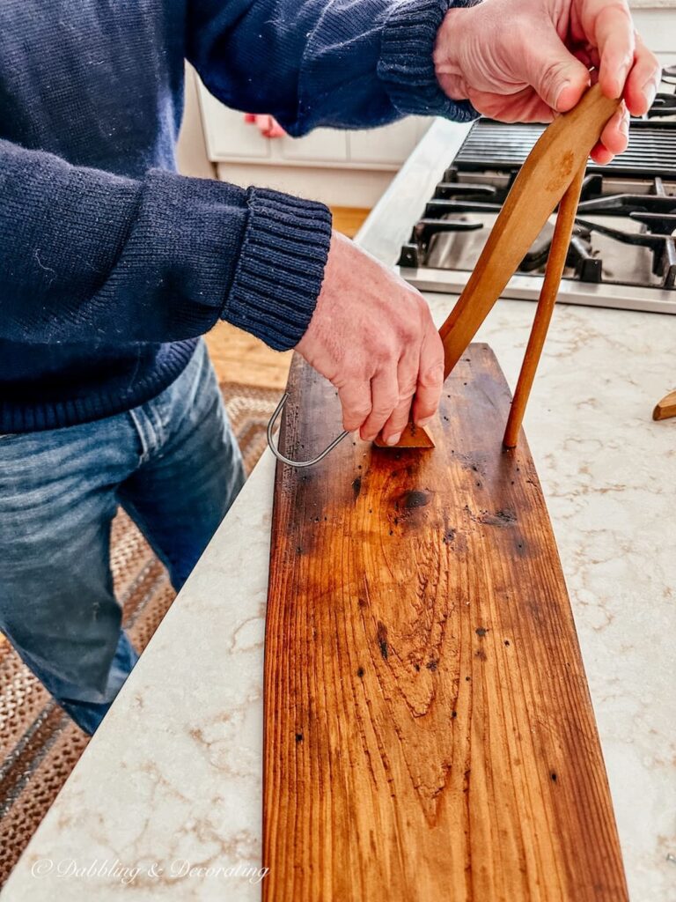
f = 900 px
(1) which one closer to camera, the ribbed sweater cuff @ <279, 267> or pixel <504, 55>?
Solution: The ribbed sweater cuff @ <279, 267>.
(2) Measure how far pixel <402, 577> and the ribbed sweater cuff @ <279, 267> are from each other.
Solution: 9.6 in.
(3) Distance of pixel <402, 577> from the lens?
Solution: 26.6 in.
